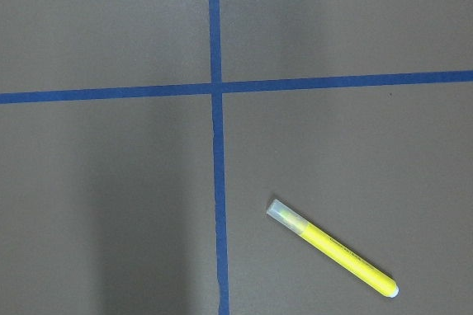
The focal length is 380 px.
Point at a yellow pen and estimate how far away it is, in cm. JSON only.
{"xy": [333, 249], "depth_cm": 34.2}
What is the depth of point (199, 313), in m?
0.36
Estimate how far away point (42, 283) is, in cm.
36.8
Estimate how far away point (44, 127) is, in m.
0.37
